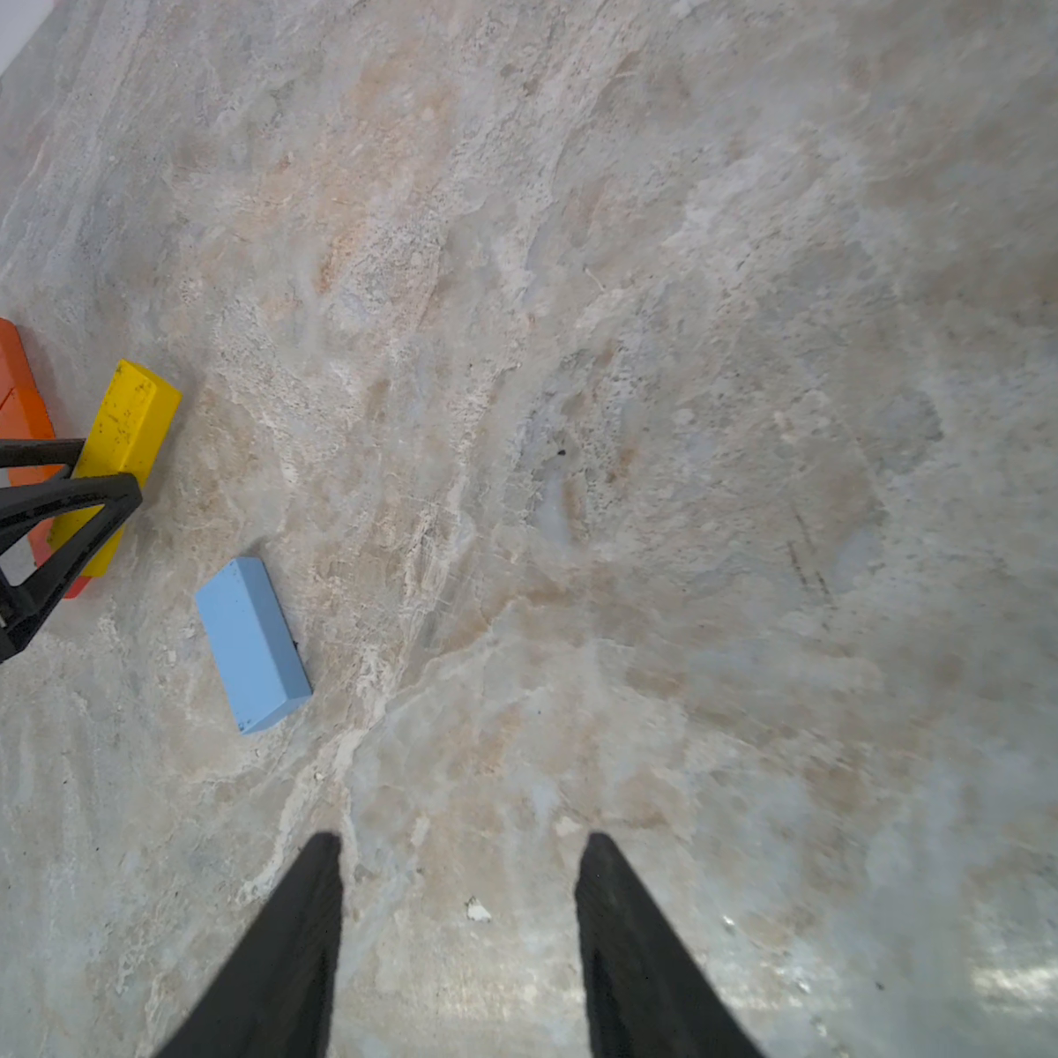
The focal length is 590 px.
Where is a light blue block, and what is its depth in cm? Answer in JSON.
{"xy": [254, 644], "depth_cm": 23.5}
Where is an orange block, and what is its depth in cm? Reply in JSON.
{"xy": [9, 386], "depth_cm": 34.4}
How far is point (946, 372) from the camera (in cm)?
15.2
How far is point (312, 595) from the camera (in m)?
0.243
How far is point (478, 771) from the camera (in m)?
0.201
